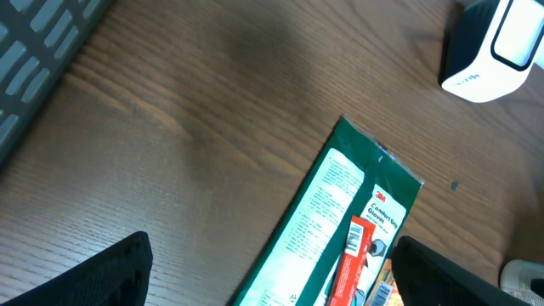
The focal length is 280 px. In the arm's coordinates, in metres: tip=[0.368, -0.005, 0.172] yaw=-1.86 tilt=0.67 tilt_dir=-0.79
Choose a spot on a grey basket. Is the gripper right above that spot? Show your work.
Grey basket: pixel (46, 25)
Going straight down, the gripper lands at: (204, 210)
Gap right in the image ≈ -0.105 m
Gap up in the image ≈ 0.114 m
Image right, in the arm's axes = (cos(yaw), sin(yaw)) = (cos(-1.86), sin(-1.86)) = (-0.285, -0.958)
Image up, in the arm's axes = (-sin(yaw), cos(yaw)) = (0.958, -0.285)
Move = gap right × image right + gap up × image up = -0.105 × (-0.285, -0.958) + 0.114 × (0.958, -0.285) = (0.139, 0.068) m
Goal = tip + move = (0.368, -0.005) + (0.139, 0.068) = (0.507, 0.063) m
Length of the move = √(0.139² + 0.068²) = 0.155 m
Lined up (within 0.02 m)? 0.155 ≥ 0.02, so no
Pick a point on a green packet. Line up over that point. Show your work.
Green packet: pixel (359, 183)
Going straight down, the gripper lands at: (204, 210)
Gap right in the image ≈ 0.168 m
Gap up in the image ≈ 0.027 m
Image right, in the arm's axes = (cos(yaw), sin(yaw)) = (cos(-1.86), sin(-1.86)) = (-0.285, -0.958)
Image up, in the arm's axes = (-sin(yaw), cos(yaw)) = (0.958, -0.285)
Move = gap right × image right + gap up × image up = 0.168 × (-0.285, -0.958) + 0.027 × (0.958, -0.285) = (-0.022, -0.169) m
Goal = tip + move = (0.368, -0.005) + (-0.022, -0.169) = (0.346, -0.174) m
Length of the move = √((-0.022)² + (-0.169)²) = 0.170 m
Lined up to begin with (within 0.02 m)? 0.170 ≥ 0.02, so no
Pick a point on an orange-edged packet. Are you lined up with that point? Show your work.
Orange-edged packet: pixel (361, 228)
Going straight down, the gripper lands at: (204, 210)
Gap right in the image ≈ 0.167 m
Gap up in the image ≈ -0.021 m
Image right, in the arm's axes = (cos(yaw), sin(yaw)) = (cos(-1.86), sin(-1.86)) = (-0.285, -0.958)
Image up, in the arm's axes = (-sin(yaw), cos(yaw)) = (0.958, -0.285)
Move = gap right × image right + gap up × image up = 0.167 × (-0.285, -0.958) + (-0.021) × (0.958, -0.285) = (-0.068, -0.154) m
Goal = tip + move = (0.368, -0.005) + (-0.068, -0.154) = (0.300, -0.159) m
Length of the move = √((-0.068)² + (-0.154)²) = 0.168 m
Lined up (within 0.02 m)? 0.168 ≥ 0.02, so no
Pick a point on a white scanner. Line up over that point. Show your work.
White scanner: pixel (495, 35)
Going straight down, the gripper lands at: (204, 210)
Gap right in the image ≈ 0.329 m
Gap up in the image ≈ 0.207 m
Image right, in the arm's axes = (cos(yaw), sin(yaw)) = (cos(-1.86), sin(-1.86)) = (-0.285, -0.958)
Image up, in the arm's axes = (-sin(yaw), cos(yaw)) = (0.958, -0.285)
Move = gap right × image right + gap up × image up = 0.329 × (-0.285, -0.958) + 0.207 × (0.958, -0.285) = (0.105, -0.374) m
Goal = tip + move = (0.368, -0.005) + (0.105, -0.374) = (0.473, -0.379) m
Length of the move = √(0.105² + (-0.374)²) = 0.388 m
Lined up to begin with (within 0.02 m)? 0.388 ≥ 0.02, so no
